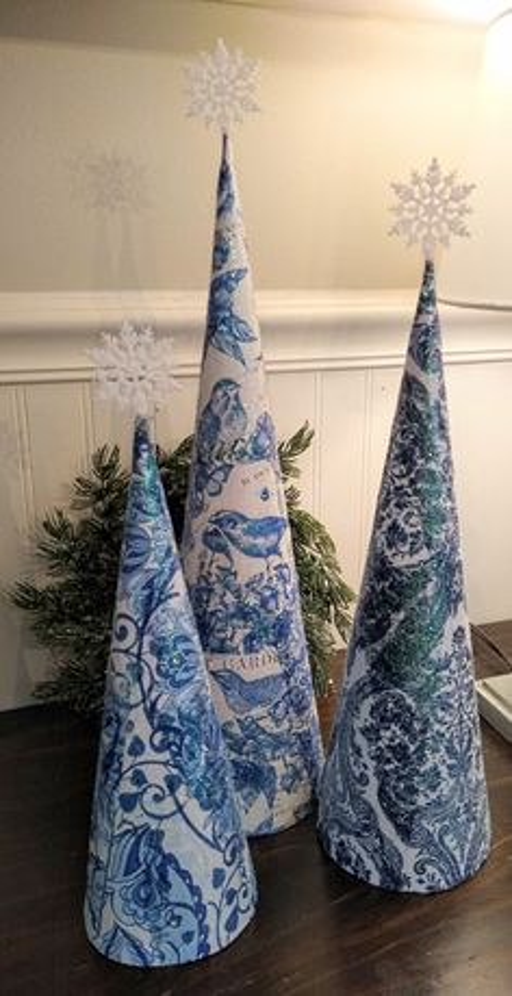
- Do you think the artificial evergreen garland or the small snowflake ornament at (430, 209) is closer to the camera?
- The small snowflake ornament.
- Do you think the point at (196, 272) or the blue and white cone tree at (248, 517) is closer to the camera?
- The blue and white cone tree at (248, 517).
- Do you think the point at (200, 725) or the point at (311, 335) is closer to the camera?
- The point at (200, 725).
- Report the depth value at the point at (215, 845). Answer in centimeters. Round it.
- Roughly 72 centimetres.
- So how far is the small snowflake ornament at (430, 209) from the blue and white cone tree at (248, 517)? Answer in centimeters. Round it.
- Roughly 25 centimetres.
